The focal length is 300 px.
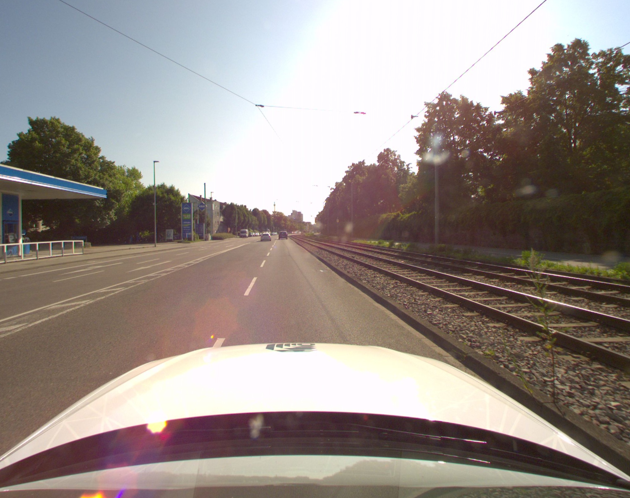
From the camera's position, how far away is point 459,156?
32202 mm

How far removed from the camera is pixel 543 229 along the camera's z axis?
17692mm

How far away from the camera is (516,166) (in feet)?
89.2

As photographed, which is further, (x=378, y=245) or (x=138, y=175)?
(x=138, y=175)

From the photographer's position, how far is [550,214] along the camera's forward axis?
17022 mm

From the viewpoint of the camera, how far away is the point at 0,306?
607 centimetres

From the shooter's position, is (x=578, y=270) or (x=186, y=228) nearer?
(x=578, y=270)

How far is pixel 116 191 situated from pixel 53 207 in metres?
7.24

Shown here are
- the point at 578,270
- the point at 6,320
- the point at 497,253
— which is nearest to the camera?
the point at 6,320

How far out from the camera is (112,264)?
15659mm

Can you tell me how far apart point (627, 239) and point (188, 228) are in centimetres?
5128

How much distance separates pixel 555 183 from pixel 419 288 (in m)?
16.8

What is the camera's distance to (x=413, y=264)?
45.5ft

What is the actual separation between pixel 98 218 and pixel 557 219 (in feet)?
156

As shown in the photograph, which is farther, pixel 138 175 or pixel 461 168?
pixel 138 175

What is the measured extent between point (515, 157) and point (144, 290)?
1273 inches

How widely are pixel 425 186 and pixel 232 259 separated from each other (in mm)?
20903

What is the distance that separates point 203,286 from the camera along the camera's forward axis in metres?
8.48

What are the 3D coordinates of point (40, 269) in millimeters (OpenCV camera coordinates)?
(-13927, 1058, 13997)

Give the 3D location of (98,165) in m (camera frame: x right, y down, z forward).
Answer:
(-28.91, -10.89, 36.68)

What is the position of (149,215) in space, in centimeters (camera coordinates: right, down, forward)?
(-3034, -587, 5172)

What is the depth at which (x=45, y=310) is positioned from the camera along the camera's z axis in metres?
5.70

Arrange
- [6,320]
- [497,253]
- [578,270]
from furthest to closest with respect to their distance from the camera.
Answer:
[497,253], [578,270], [6,320]
